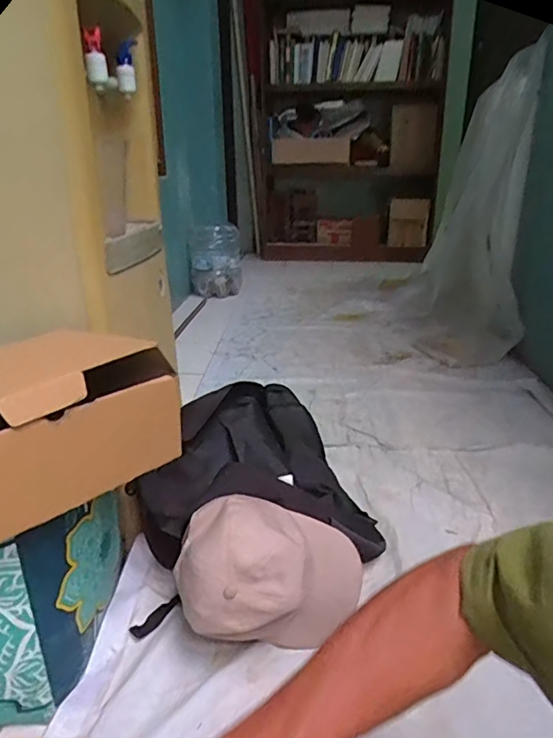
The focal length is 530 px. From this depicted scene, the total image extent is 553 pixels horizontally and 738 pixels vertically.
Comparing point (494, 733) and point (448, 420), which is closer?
point (494, 733)

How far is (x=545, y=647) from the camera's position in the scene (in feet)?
1.016

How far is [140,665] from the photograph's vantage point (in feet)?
2.267

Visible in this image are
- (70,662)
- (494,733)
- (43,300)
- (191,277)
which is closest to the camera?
(494,733)

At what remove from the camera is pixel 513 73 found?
1.513 meters

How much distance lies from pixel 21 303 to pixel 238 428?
391 millimetres

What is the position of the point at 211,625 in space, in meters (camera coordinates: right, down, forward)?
(-0.080, 0.312, 0.644)

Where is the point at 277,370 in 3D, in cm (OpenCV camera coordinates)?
(0.3, 0.3, 163.8)

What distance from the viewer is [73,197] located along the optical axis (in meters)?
0.687

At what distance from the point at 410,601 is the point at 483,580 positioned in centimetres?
5.1

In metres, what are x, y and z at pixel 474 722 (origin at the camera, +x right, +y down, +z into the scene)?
(0.222, 0.397, 0.593)

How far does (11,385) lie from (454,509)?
2.571 ft

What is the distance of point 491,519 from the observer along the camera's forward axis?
92.9 centimetres

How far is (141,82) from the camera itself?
86.4 cm

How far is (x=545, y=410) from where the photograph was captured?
4.321 ft

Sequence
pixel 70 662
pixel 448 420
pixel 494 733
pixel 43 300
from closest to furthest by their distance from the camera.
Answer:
pixel 494 733 → pixel 70 662 → pixel 43 300 → pixel 448 420

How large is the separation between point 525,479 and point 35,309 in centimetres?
95.2

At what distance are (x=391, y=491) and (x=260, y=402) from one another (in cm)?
31.3

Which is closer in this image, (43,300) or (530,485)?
(43,300)

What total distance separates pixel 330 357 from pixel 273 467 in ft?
3.105

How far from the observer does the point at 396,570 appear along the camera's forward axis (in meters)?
0.853

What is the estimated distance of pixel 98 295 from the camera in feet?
2.432

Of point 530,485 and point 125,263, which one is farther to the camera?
point 530,485
